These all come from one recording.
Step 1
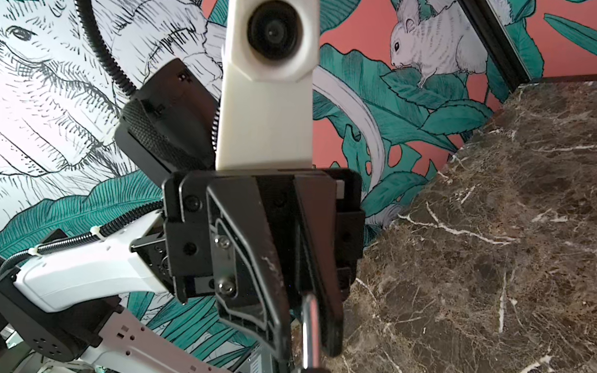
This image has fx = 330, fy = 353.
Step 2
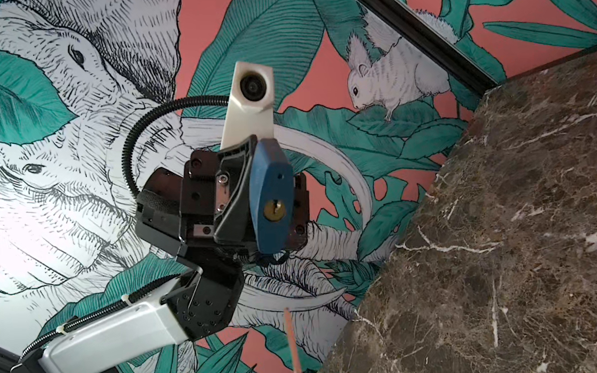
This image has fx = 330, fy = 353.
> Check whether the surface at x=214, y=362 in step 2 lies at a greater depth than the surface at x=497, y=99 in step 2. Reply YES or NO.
YES.
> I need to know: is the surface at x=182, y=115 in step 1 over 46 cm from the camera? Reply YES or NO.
NO.
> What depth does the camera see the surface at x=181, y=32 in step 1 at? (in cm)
Looking through the camera, the surface at x=181, y=32 in step 1 is about 65.2 cm away.
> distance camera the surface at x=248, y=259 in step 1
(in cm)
The range from the camera to the surface at x=248, y=259 in step 1 is 11.5 cm.
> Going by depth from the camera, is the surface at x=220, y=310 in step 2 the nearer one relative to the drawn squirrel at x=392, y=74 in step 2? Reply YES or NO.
YES.
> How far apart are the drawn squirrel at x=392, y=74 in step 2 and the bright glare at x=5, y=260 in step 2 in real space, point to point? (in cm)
A straight line from the drawn squirrel at x=392, y=74 in step 2 to the bright glare at x=5, y=260 in step 2 would be 89.8 cm long.
